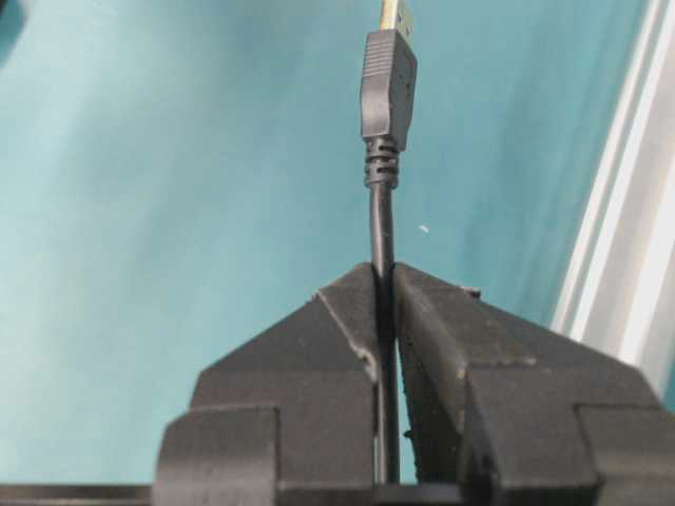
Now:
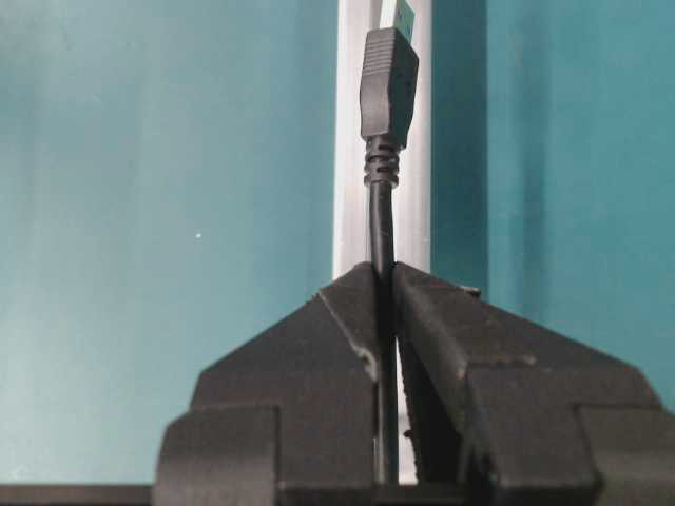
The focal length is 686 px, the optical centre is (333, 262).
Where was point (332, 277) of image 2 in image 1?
[551, 314]
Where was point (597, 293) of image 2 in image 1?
out of view
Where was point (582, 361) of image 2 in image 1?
on the gripper
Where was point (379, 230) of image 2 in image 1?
moved
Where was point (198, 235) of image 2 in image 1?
[424, 228]
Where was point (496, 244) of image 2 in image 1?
out of view
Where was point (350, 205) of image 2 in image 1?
[599, 249]
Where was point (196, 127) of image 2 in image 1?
[451, 119]
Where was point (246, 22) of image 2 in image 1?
[529, 32]
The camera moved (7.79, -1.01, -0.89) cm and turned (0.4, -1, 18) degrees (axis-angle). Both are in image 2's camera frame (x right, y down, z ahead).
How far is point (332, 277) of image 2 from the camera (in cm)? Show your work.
Same point in image 1: (551, 314)
Lens distortion: small
Corrected for the turn = (551, 314) rotated by (-0.4, 1, -18) degrees = (570, 247)
Disparity in x = 570 - 332 = 238 px
Pixels from centre = 570 - 333 = 237 px
Depth = (focal length * move right - pixels from centre * move ahead) / disparity = (686 * 7.79 - 237 * (-0.89)) / 238 = (5343.94 - (-210.93)) / 238 = 5554.87 / 238 = 23.3 cm
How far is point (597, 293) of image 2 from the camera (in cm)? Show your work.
Same point in image 1: out of view, so can't triangulate
Depth by eye ≈ 22.3 cm
